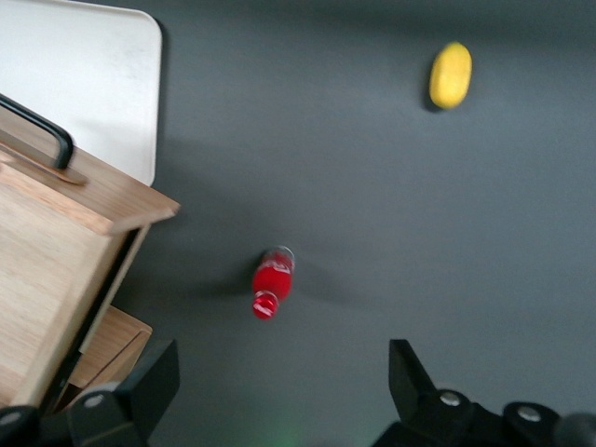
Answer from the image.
The drawer seen at <47, 270>: less than 800 millimeters from camera? Write 1 for yes and 0 for no.
1
Please tell me the depth of the surface at <360, 426> as seen from the camera.
663 millimeters
Which is nearer to the camera, would you say: the surface at <557, 80> or the surface at <211, 425>?
the surface at <557, 80>
Measure the straight-line distance from the surface at <360, 426> to the surface at <229, 47>.
693 millimeters
Give the depth of the surface at <566, 289> relative to the camera.
611 millimeters
Please report the distance between the lens and the surface at <385, 369>.
640 millimeters
how far away is the surface at <129, 293> from the camera in this shot
618 millimeters
Estimate depth: the surface at <229, 47>.
541 millimeters
